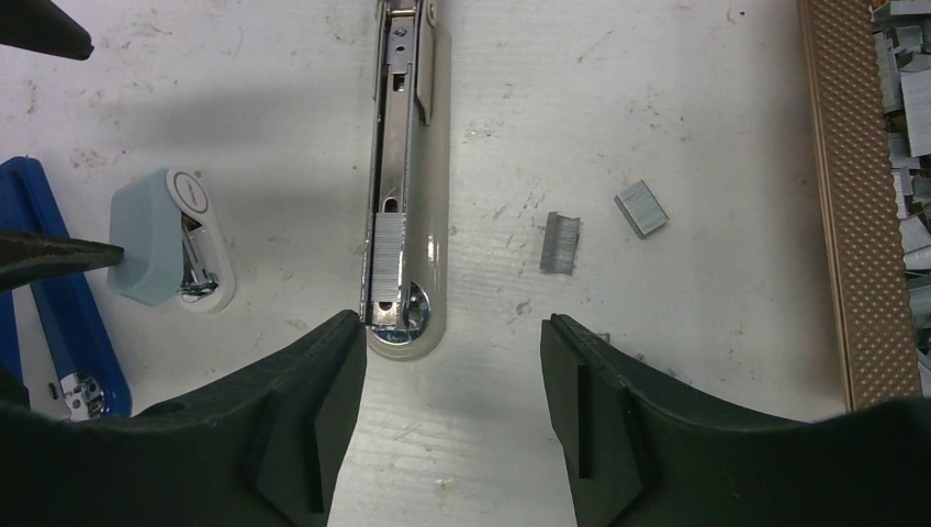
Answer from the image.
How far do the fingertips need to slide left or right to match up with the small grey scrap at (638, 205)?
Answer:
Something like 75 mm to the right.
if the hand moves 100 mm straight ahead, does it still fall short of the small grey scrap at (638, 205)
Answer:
No.
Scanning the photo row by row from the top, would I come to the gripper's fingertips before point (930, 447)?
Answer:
Yes.
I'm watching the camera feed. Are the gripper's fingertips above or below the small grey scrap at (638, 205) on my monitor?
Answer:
In the shot, the gripper's fingertips are below the small grey scrap at (638, 205).
